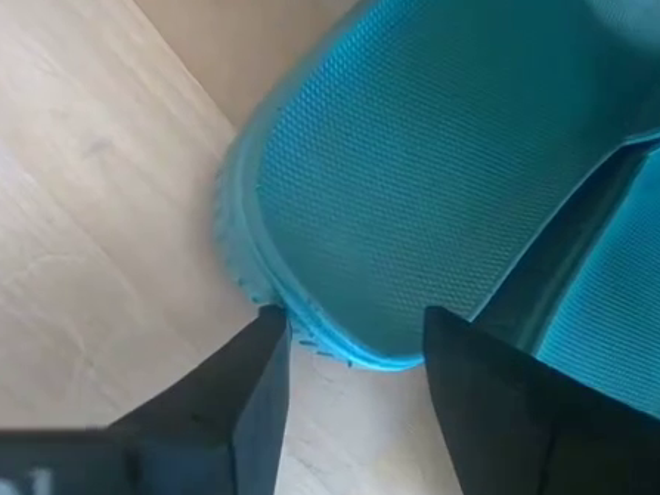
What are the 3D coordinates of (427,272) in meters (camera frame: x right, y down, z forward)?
(0.029, 0.007, 0.141)

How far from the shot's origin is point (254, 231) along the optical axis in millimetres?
111

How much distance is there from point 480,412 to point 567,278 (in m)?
0.100

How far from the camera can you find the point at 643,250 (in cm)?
17.6

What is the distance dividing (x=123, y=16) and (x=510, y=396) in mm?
117

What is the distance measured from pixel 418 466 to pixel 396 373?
0.029 metres

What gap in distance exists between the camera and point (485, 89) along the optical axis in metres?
0.155

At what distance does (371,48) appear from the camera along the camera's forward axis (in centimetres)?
13.3

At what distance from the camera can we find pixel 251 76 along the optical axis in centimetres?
12.8

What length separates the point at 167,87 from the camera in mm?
117

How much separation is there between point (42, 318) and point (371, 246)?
3.26 inches

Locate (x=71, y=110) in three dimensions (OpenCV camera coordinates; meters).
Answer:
(-0.059, -0.031, 0.108)

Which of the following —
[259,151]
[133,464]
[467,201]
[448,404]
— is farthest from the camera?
[467,201]

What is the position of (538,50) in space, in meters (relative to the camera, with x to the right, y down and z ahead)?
(0.072, -0.068, 0.166)

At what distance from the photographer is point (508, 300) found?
6.07 inches

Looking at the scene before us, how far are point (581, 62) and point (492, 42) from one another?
42 mm

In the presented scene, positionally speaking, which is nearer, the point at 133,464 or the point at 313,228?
the point at 133,464

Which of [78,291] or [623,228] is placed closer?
[78,291]

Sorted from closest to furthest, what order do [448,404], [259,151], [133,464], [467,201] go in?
1. [133,464]
2. [448,404]
3. [259,151]
4. [467,201]

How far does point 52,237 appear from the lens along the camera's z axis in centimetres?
10.5

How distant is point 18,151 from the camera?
103mm

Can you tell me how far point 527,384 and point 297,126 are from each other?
8.4 cm
